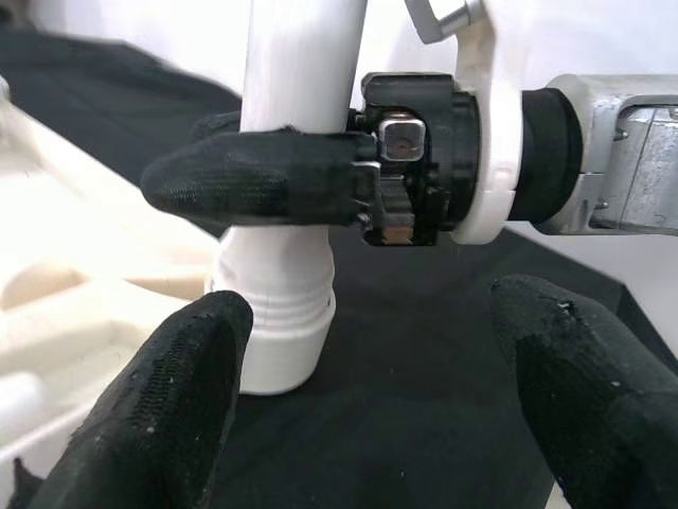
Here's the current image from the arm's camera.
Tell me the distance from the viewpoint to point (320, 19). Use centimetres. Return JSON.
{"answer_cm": 11.7}
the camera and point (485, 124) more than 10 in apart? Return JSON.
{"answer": false}
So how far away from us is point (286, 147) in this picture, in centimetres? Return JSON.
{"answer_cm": 11.7}
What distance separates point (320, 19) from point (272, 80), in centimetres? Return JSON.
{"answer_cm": 2.1}
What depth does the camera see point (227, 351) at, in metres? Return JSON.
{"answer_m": 0.082}
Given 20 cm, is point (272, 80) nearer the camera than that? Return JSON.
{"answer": true}
